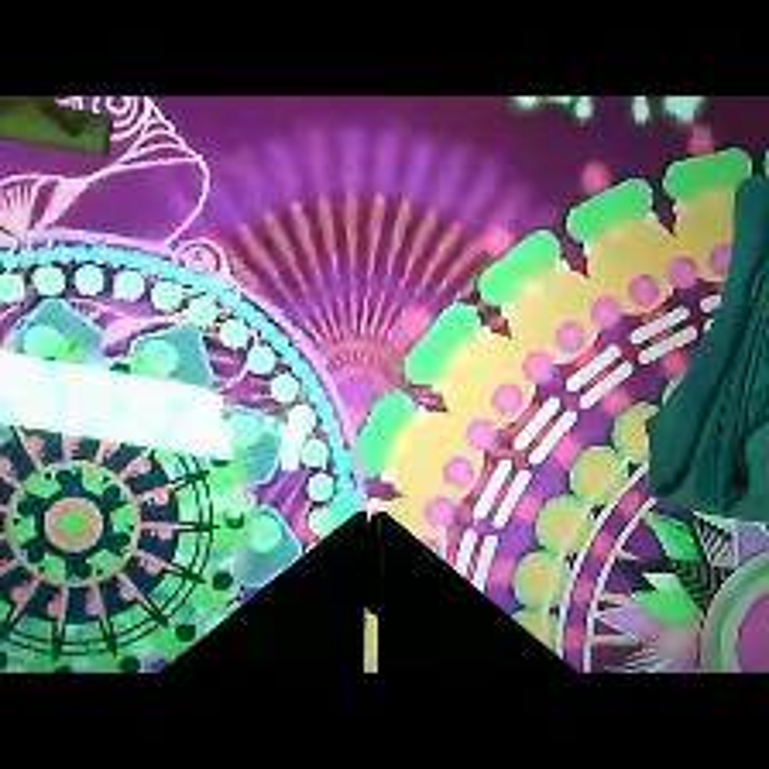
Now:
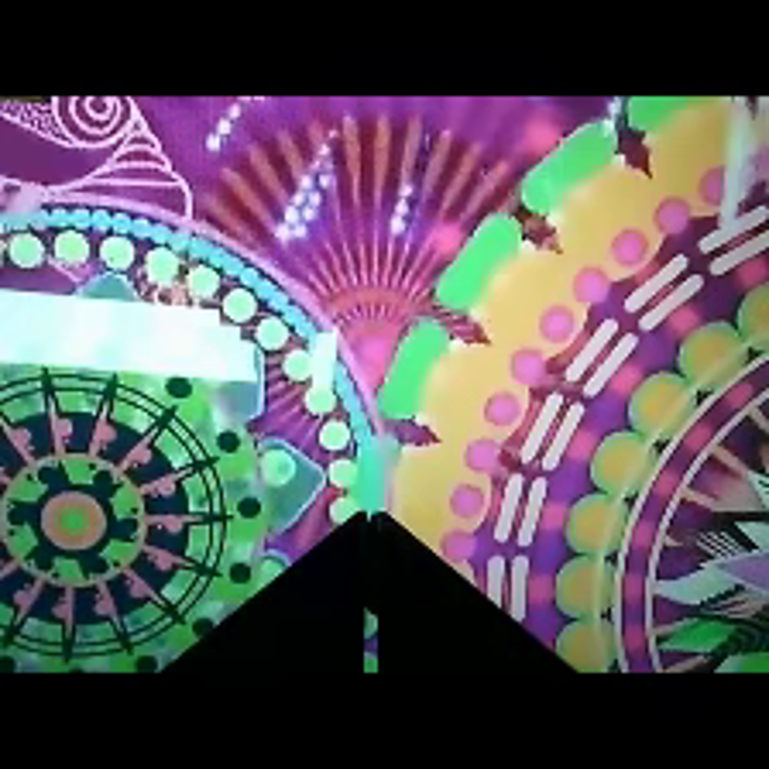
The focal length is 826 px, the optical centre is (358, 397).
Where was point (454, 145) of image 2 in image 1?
[449, 216]
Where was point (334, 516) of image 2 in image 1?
[320, 533]
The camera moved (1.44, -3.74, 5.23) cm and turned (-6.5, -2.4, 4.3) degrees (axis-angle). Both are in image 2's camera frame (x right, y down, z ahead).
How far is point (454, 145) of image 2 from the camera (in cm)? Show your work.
Match in image 1: (449, 216)
Lens distortion: small
Without the rotation = (449, 216) rotated by (6.5, 2.4, -4.3) degrees = (470, 106)
Parallax in y = 106 - 145 = -39 px
Pixels from centre = 106 - 397 = -291 px
Depth = (focal length * move down - pixels from centre * move ahead) / parallax = (826 * (-3.74) - (-291) * 5.23) / (-39) = (-3089.24 - (-1521.93)) / (-39) = -1567.31 / (-39) = 40.2 cm
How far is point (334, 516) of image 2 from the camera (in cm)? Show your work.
Match in image 1: (320, 533)
Lens distortion: small
Without the rotation = (320, 533) rotated by (6.5, 2.4, -4.3) degrees = (362, 439)
Parallax in y = 439 - 516 = -77 px
Pixels from centre = 439 - 397 = 42 px
Depth = (focal length * move down - pixels from centre * move ahead) / parallax = (826 * (-3.74) - 42 * 5.23) / (-77) = (-3089.24 - 219.66) / (-77) = -3308.9 / (-77) = 43.0 cm
